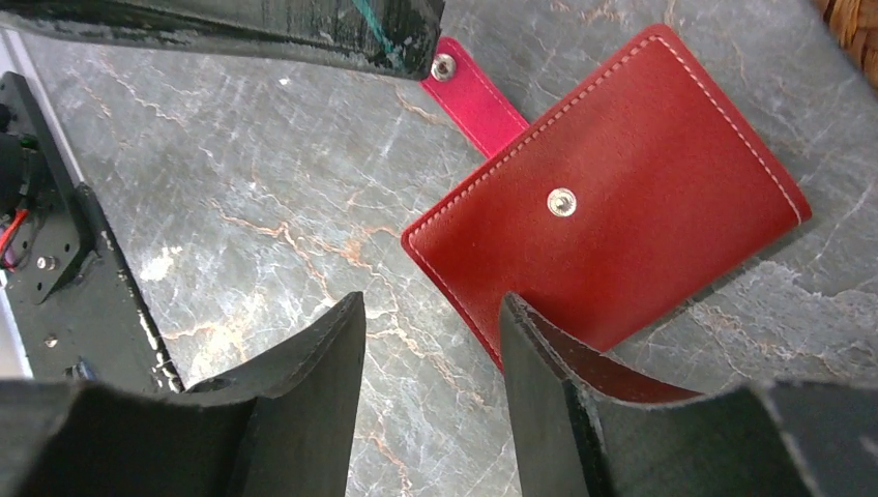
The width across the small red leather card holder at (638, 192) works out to 7.2 cm.
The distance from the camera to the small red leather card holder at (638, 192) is 13.4 cm.
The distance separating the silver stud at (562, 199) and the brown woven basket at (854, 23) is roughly 9.5 cm.
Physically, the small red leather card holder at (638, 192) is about 10.2 cm in length.
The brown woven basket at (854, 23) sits 12.8 cm from the camera.
